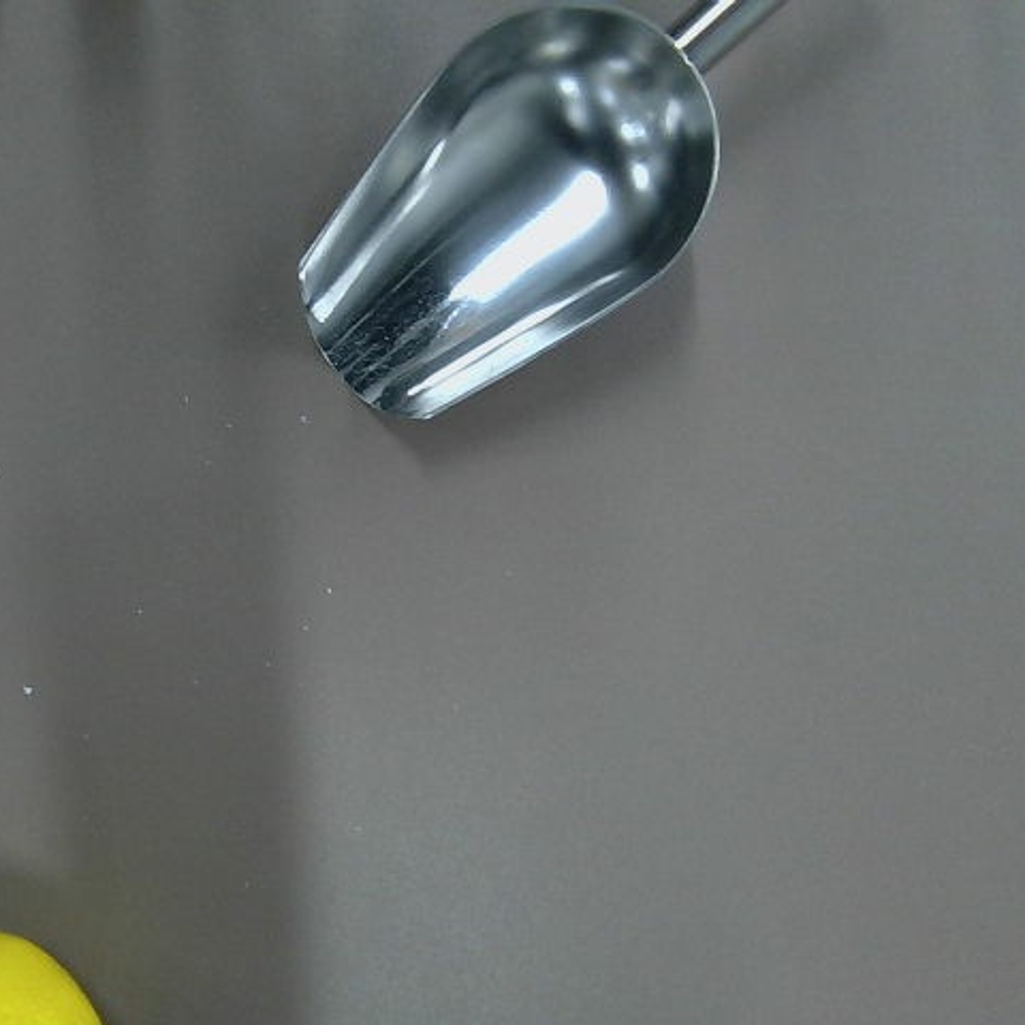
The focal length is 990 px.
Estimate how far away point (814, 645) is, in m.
0.34
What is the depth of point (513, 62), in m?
0.32
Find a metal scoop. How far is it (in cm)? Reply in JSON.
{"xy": [517, 208], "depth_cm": 32.4}
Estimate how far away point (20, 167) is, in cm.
36.4
